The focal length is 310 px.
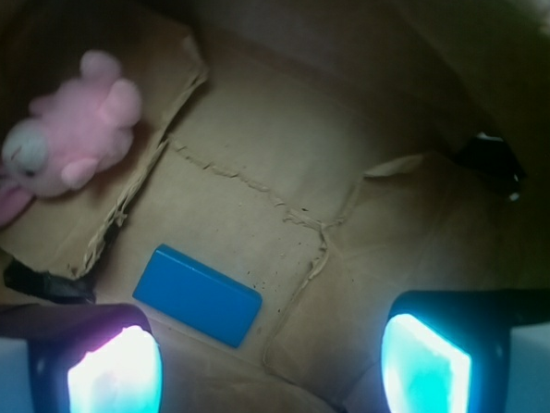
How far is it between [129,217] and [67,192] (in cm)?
3.6

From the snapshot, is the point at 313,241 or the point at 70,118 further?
the point at 313,241

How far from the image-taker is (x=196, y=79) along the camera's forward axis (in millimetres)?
157

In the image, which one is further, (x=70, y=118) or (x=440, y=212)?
(x=440, y=212)

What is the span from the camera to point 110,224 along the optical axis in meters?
0.147

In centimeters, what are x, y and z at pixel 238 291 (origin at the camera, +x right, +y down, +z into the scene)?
(-1.9, 4.5, 16.0)

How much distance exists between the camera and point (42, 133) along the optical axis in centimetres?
12.7

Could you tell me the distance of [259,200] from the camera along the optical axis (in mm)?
173

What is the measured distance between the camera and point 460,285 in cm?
17.4

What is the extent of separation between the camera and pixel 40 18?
0.500 feet

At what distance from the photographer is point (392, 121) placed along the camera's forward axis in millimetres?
176

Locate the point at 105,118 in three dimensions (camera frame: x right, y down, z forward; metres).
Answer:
(-0.077, -0.040, 0.134)

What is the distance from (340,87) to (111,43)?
129 mm

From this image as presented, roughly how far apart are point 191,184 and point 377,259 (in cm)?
11.4

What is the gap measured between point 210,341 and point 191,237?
0.059 metres

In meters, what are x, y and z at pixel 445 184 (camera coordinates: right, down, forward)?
(0.097, -0.012, 0.176)

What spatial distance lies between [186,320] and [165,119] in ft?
0.351

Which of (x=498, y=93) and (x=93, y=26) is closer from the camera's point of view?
(x=498, y=93)

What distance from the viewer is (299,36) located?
160mm

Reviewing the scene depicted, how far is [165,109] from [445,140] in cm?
15.5

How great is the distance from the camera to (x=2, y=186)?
0.470ft
